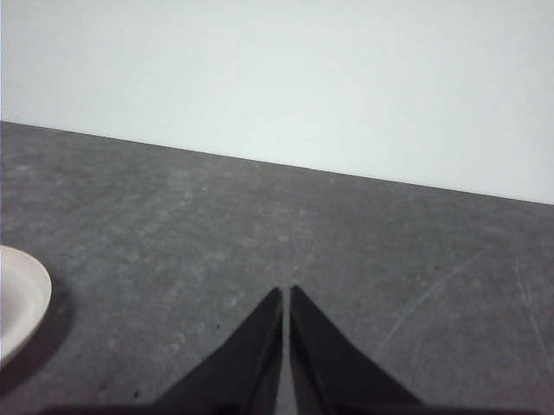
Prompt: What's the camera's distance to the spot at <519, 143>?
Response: Around 0.674 m.

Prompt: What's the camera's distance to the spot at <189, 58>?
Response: Around 0.685 m.

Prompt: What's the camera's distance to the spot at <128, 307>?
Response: Around 0.346 m.

